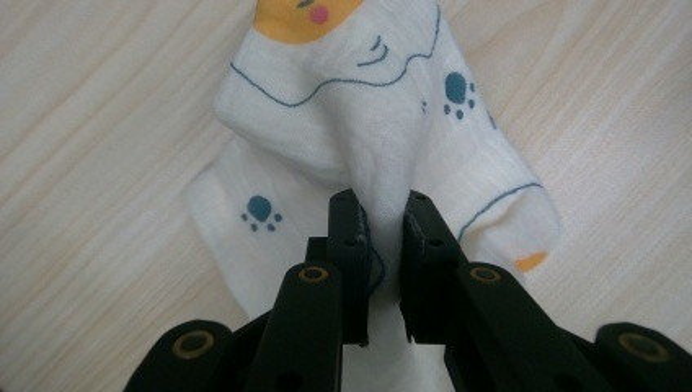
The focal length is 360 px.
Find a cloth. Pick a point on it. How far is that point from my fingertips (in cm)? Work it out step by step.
Where the fingertips would meet: pixel (376, 219), depth ≈ 11.4 cm
Cloth: pixel (350, 103), depth ≈ 9.4 cm
Ahead = object depth − fingertip depth = 9.4 − 11.4 = -2.0 cm
Right of the fingertips ≈ -0.9 cm
Down from the fingertips ≈ -3.2 cm
Straight-line distance = √(ahead² + right² + down²) = √((-2.0)² + (-0.9)² + (-3.2)²) = 3.9 cm
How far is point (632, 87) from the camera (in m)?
0.148
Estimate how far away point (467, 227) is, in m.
0.128
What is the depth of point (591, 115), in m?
0.148
